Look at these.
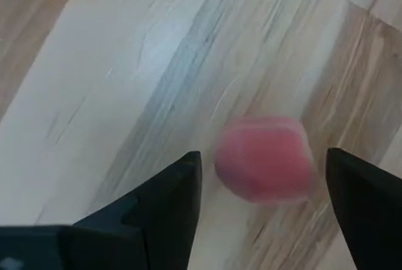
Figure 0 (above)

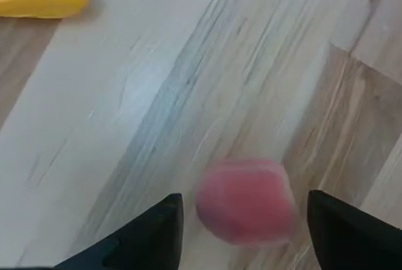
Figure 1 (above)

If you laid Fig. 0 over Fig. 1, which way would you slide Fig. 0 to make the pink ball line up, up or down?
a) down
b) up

a)

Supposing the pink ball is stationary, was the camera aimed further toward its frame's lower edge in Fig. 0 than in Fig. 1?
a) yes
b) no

a)

